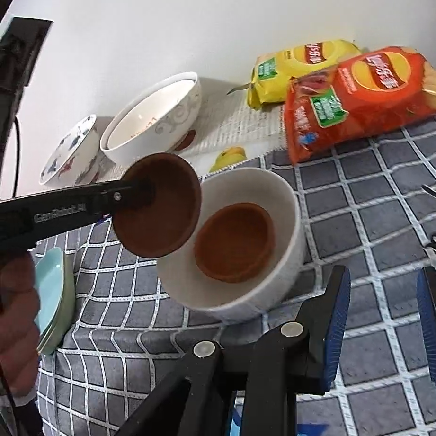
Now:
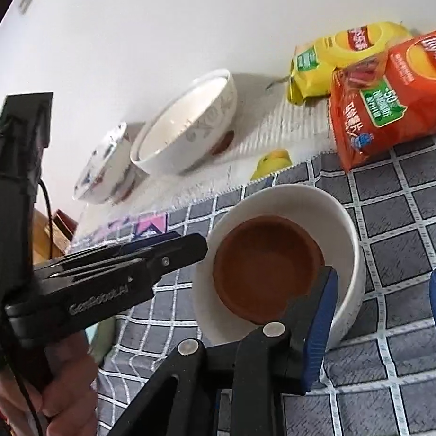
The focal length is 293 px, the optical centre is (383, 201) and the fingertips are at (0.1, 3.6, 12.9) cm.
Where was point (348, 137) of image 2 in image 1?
[297, 136]
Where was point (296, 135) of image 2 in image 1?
[252, 136]
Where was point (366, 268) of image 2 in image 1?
[306, 242]
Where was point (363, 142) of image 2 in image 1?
[309, 140]
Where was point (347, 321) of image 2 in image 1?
[285, 285]
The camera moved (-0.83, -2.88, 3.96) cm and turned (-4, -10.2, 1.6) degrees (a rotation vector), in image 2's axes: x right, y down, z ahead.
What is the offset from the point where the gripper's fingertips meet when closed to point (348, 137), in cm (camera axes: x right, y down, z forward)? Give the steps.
In image 1: (297, 136)
Lens distortion: too large to triangulate
Depth by eye ≈ 24.5 cm
Right of the camera = (x - centre x) * depth / focal length = (348 - 383) * 24.5 / 293 = -2.9 cm
Down from the camera = (y - centre y) * depth / focal length = (137 - 201) * 24.5 / 293 = -5.4 cm
From the fingertips = (right, down, depth) - fingertips = (-2.9, -5.4, 24.5) - (0.1, 3.6, 12.9) = (-3.0, -9.0, 11.6) cm
Is that point where the fingertips would close? no
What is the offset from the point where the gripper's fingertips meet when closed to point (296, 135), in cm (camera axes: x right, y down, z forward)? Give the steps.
In image 1: (252, 136)
Lens distortion: too large to triangulate
Depth by eye ≈ 32.5 cm
Right of the camera ≈ -10.2 cm
Down from the camera ≈ -7.6 cm
From the fingertips = (right, down, depth) - fingertips = (-10.2, -7.6, 32.5) - (0.1, 3.6, 12.9) = (-10.3, -11.2, 19.6) cm
Is that point where the fingertips would close? no
